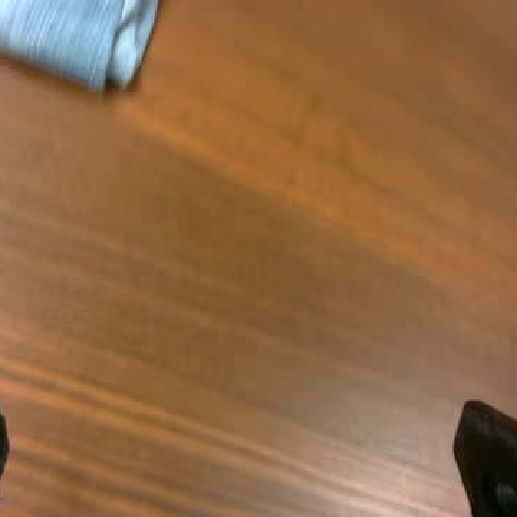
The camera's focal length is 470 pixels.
approach-axis distance from the fingertips to the fabric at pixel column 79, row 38: 7 in.
the fabric left/right from fingers: 3 in to the left.
vertical fingertip jog to the fabric in wrist frame: 3 in up.
